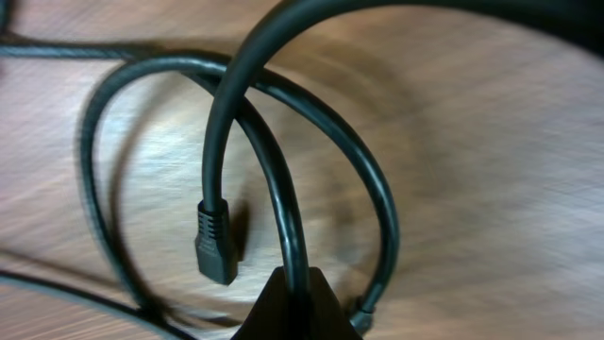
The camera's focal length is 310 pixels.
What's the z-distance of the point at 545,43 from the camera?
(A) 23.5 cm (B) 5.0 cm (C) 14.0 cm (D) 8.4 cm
(D) 8.4 cm
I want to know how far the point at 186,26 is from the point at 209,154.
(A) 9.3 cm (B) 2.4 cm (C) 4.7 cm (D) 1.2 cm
(C) 4.7 cm
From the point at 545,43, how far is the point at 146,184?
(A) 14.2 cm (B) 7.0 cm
(A) 14.2 cm
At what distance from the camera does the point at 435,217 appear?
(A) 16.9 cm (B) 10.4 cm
(B) 10.4 cm
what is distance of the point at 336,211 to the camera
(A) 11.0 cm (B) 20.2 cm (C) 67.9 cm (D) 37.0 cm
(A) 11.0 cm
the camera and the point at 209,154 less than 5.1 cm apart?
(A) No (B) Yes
(A) No
